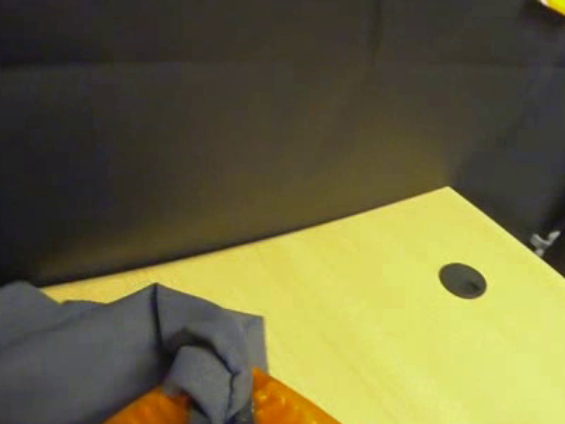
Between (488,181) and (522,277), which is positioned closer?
(522,277)

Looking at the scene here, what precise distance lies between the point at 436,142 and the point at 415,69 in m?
0.148

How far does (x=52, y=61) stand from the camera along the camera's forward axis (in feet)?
0.455

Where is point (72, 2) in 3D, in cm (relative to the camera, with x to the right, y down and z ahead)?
(-6.8, -7.8, 12.1)

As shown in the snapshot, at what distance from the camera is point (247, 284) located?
1.231ft

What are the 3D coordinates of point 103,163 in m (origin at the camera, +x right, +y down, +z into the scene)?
(-0.089, -0.026, 0.208)

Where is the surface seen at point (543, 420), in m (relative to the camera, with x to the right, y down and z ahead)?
(0.239, 0.214, 0.312)

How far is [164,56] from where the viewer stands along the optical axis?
164 mm

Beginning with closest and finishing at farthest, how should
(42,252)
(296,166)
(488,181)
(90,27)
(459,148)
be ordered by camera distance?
(90,27)
(42,252)
(296,166)
(459,148)
(488,181)

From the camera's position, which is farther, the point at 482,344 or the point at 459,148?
the point at 459,148

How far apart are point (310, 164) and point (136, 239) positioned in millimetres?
136

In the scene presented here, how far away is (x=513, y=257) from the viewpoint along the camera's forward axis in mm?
473

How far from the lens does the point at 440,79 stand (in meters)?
0.281

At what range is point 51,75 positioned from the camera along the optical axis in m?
0.144

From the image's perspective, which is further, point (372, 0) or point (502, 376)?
point (502, 376)

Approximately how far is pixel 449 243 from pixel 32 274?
0.405 meters

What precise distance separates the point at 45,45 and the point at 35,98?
0.094 feet

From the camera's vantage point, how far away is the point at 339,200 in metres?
0.407

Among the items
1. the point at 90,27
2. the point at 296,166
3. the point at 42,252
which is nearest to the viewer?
the point at 90,27

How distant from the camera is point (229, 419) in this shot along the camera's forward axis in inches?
4.44

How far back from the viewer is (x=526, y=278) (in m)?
0.448

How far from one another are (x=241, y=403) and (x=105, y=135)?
14.2 cm

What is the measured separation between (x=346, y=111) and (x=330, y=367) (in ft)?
0.696
